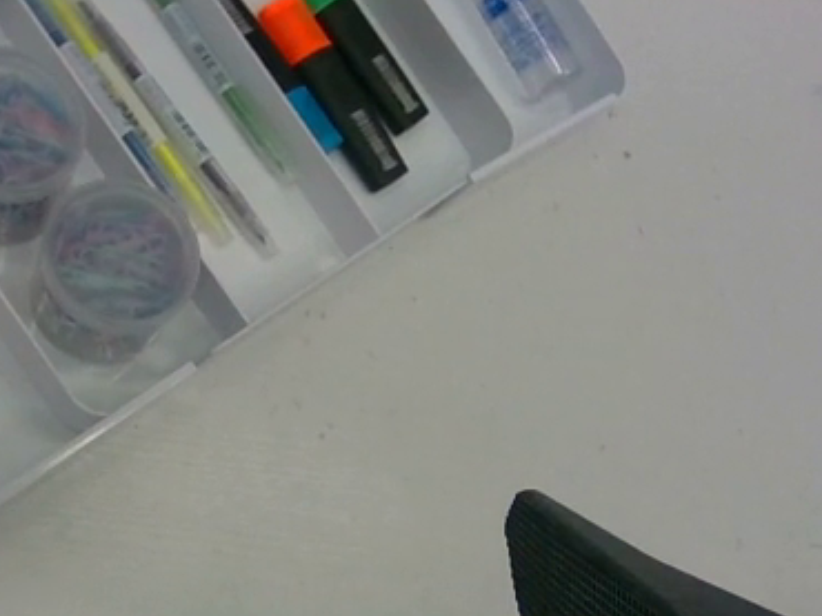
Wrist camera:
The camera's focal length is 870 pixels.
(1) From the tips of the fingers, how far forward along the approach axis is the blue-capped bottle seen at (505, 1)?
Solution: 40.7 cm
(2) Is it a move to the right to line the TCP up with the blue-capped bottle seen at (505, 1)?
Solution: Yes
